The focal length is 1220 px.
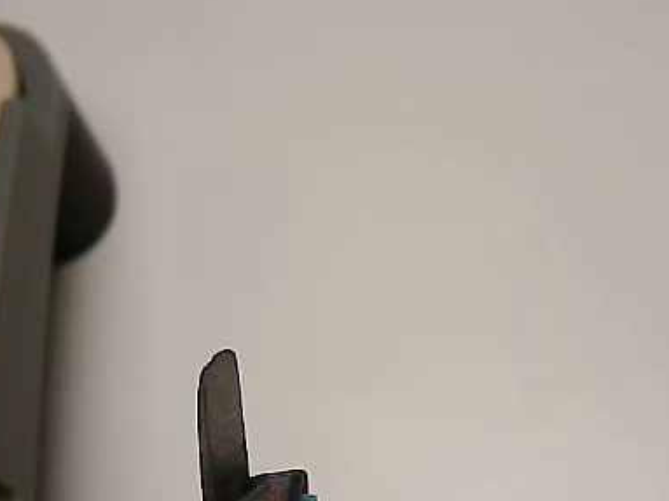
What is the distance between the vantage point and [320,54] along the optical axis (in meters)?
0.354

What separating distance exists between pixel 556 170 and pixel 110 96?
0.136 meters

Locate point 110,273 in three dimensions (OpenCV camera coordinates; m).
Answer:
(-0.062, 0.006, 0.330)

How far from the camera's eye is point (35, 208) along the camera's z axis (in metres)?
0.277

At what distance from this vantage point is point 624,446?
0.937 feet

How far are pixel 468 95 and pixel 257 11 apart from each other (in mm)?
74

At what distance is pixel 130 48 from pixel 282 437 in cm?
13.8

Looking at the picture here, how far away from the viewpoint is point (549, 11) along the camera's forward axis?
0.350 meters

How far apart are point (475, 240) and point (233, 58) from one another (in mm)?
96

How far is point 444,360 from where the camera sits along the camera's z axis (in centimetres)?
30.4

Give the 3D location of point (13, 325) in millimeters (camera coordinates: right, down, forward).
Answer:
(-72, 16, 258)

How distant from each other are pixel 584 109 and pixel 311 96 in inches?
3.07

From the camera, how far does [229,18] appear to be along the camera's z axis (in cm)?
36.6

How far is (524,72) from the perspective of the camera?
13.41 inches

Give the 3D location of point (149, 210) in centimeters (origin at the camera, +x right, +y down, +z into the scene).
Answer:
(-5.2, -1.1, 33.8)

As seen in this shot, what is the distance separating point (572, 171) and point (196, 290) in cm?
10.6

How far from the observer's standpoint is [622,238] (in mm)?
311

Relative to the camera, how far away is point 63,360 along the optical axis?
32.1cm
